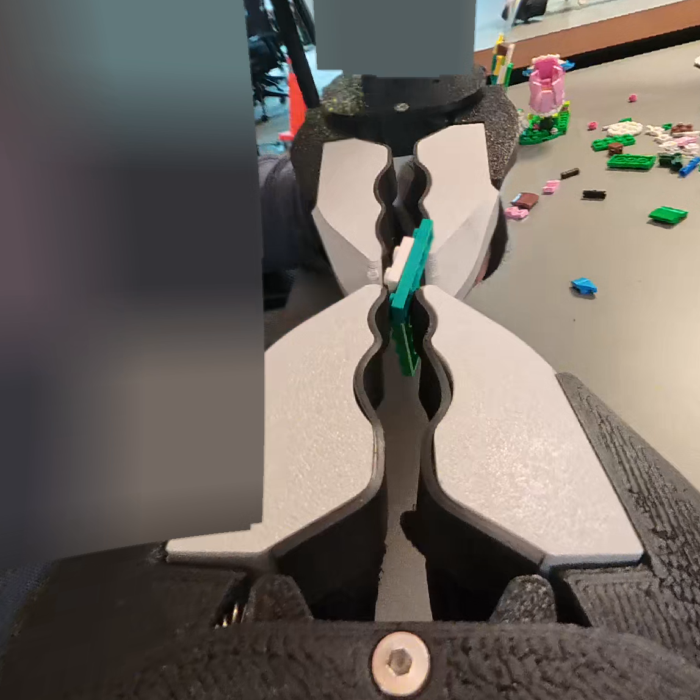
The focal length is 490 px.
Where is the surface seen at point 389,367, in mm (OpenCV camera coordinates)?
(24, 8, 261)

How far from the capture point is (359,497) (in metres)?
0.07

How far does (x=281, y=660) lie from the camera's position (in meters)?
0.05

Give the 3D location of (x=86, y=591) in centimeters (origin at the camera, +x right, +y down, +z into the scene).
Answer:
(-3.0, 2.8, 6.5)

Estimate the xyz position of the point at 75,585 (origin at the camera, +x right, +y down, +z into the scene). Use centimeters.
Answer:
(-3.2, 2.8, 6.6)

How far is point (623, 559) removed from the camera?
2.38 inches

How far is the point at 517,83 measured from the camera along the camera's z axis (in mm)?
595

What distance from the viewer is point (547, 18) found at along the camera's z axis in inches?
25.93

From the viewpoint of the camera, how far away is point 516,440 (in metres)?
0.08

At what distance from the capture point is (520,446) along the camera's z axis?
0.08 metres

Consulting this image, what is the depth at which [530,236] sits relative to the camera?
31.7 cm

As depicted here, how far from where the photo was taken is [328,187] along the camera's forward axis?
180 mm
